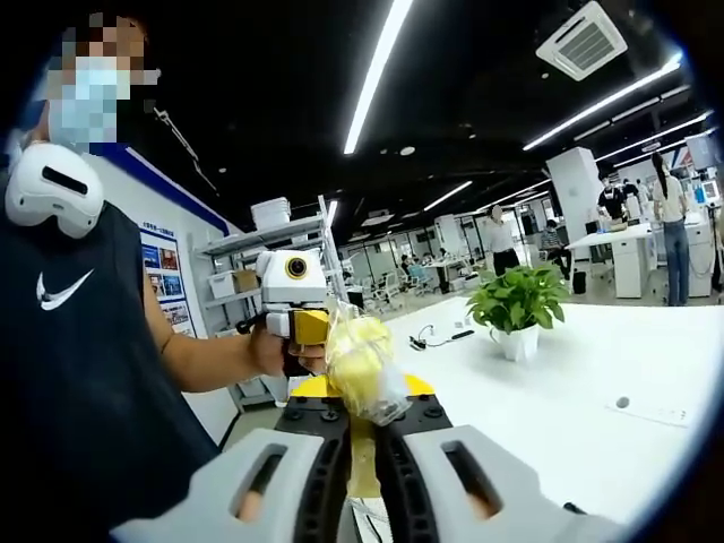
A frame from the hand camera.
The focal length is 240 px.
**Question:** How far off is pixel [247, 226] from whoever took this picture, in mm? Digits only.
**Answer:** 4071

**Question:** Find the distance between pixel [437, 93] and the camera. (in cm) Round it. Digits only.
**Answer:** 203

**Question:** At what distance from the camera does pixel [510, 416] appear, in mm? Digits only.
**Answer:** 417

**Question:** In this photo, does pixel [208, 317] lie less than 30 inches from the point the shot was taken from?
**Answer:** No

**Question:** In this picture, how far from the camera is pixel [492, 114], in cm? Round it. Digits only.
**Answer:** 244

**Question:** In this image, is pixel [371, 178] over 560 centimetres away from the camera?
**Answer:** No

